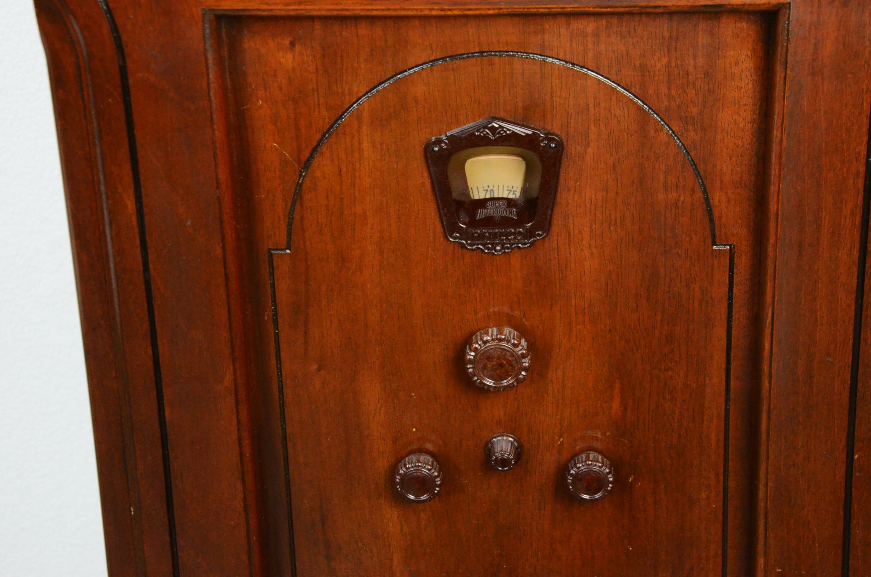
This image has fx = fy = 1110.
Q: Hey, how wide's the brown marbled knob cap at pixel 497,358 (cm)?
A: Around 4.9 cm, I'd say.
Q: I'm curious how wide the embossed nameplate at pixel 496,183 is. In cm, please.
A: The embossed nameplate at pixel 496,183: about 9.8 cm.
